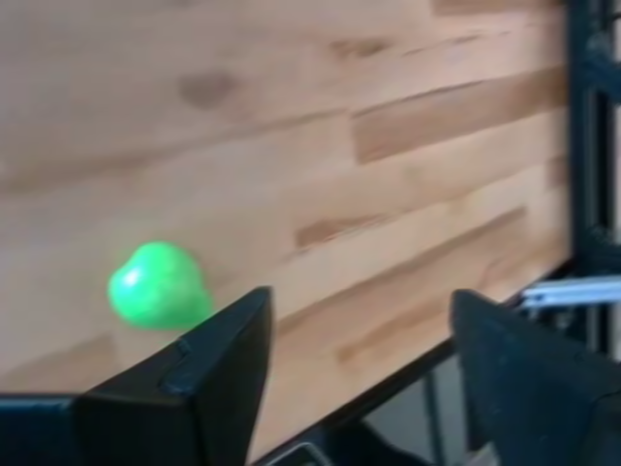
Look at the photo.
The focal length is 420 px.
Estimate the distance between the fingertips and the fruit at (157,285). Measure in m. 0.149 m
